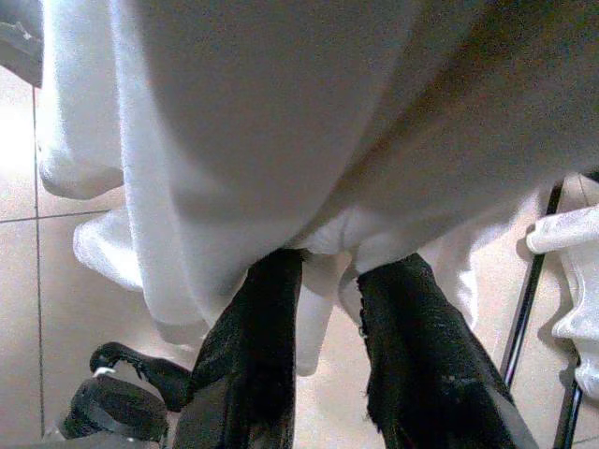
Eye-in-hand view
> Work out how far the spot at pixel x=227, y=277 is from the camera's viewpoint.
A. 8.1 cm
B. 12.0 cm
A.
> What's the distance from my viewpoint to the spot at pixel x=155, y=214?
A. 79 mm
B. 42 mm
A.
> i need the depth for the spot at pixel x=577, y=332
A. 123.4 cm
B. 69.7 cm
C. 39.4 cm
B.
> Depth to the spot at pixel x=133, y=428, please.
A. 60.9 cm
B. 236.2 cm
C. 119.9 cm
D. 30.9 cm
D.
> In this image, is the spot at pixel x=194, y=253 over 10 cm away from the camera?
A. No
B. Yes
A.
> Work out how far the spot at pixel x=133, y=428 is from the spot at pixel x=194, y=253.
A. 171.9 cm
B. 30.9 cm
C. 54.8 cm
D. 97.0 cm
B.
